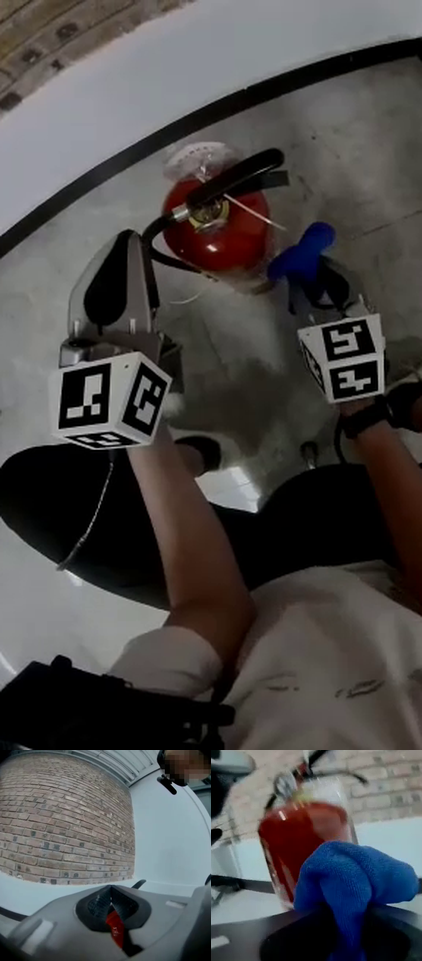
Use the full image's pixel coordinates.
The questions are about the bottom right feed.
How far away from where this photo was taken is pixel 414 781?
343 millimetres

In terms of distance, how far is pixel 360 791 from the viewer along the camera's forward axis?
0.451 m

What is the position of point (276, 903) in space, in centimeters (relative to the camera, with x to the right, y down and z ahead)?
(-21.7, 25.6, 68.1)

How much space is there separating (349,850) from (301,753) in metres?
0.628

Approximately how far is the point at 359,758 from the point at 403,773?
18.7 centimetres

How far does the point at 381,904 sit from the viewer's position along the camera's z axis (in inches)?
3.35

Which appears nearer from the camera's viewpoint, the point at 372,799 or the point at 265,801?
the point at 372,799

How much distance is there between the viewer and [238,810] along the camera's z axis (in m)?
0.797

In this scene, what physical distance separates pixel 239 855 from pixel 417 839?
1.051m

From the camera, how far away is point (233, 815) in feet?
2.738

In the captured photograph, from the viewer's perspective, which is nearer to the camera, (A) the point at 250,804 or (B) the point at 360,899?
(B) the point at 360,899

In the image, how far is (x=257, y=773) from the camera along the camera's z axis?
0.641 m

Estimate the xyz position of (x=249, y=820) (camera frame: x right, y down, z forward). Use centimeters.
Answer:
(-42.5, -20.6, 77.2)

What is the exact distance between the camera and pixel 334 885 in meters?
0.094

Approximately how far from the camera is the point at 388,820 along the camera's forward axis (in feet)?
1.441

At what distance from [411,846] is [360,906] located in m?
0.470

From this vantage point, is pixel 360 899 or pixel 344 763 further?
pixel 344 763

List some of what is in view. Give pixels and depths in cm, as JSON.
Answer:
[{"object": "blue cloth", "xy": [354, 878], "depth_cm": 8.7}]
